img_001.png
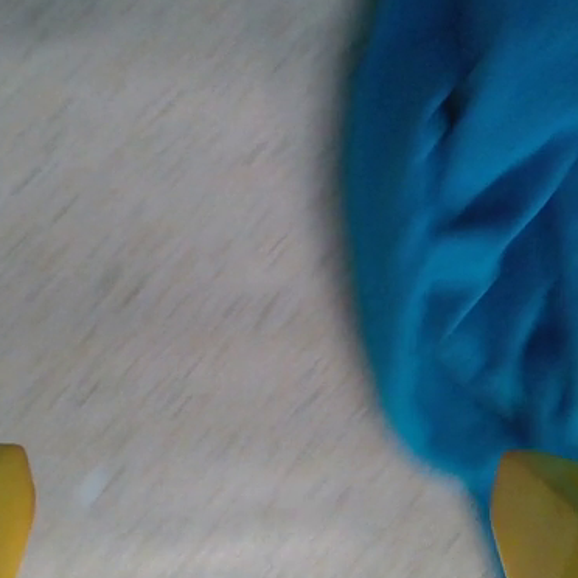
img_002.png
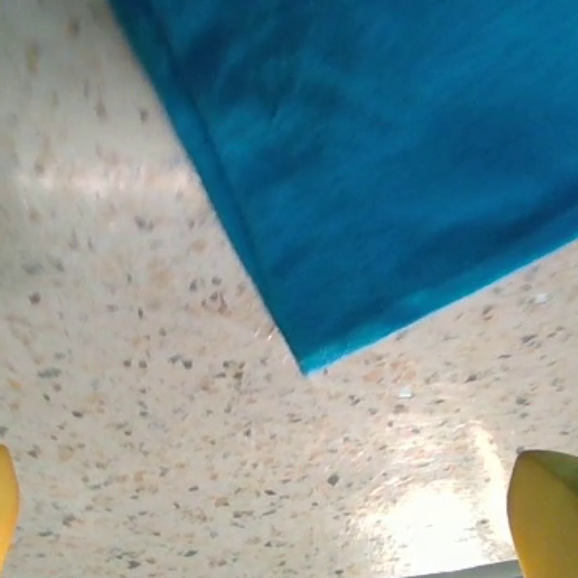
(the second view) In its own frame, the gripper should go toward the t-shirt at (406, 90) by 2.5 cm right and 5.1 cm up.
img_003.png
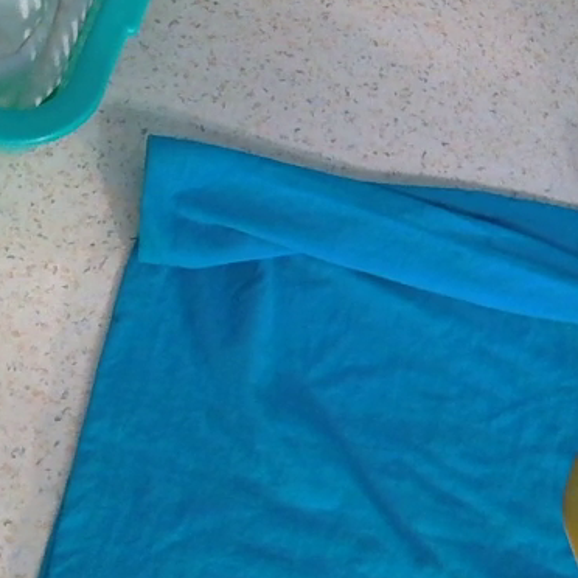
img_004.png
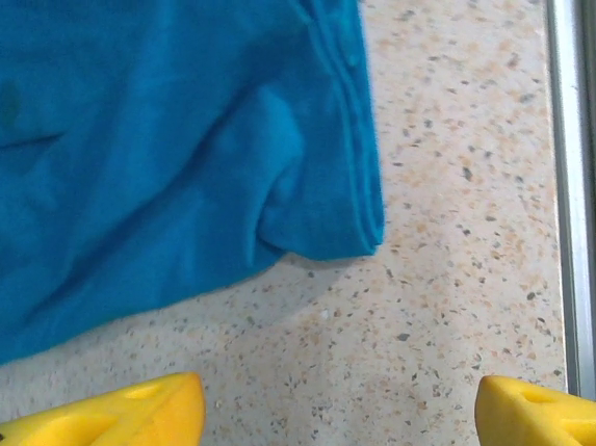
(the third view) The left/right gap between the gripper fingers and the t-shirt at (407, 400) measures 8.3 cm right.
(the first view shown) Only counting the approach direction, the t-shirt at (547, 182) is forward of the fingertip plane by 11.7 cm.
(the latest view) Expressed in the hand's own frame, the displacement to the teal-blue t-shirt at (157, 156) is 7.4 cm left, 3.2 cm up and 9.4 cm forward.
